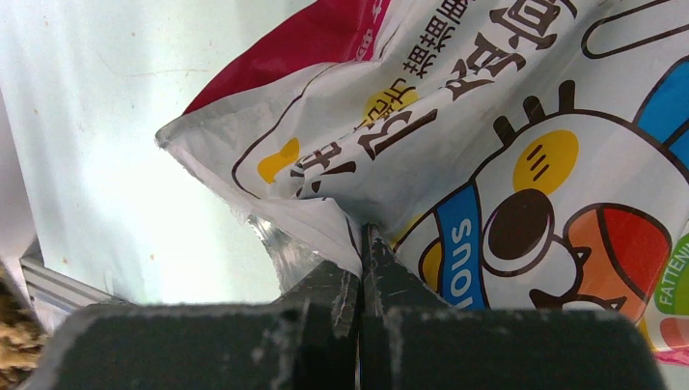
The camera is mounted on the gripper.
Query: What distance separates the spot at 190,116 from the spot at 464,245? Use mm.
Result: Approx. 121 mm
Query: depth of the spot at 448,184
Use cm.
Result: Approx. 14.5 cm
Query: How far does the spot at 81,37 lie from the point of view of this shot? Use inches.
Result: Approx. 18.6 in
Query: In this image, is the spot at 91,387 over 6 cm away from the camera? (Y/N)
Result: N
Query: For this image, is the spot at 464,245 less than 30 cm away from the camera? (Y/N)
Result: Y
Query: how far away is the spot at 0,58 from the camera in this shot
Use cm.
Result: Approx. 56.8 cm
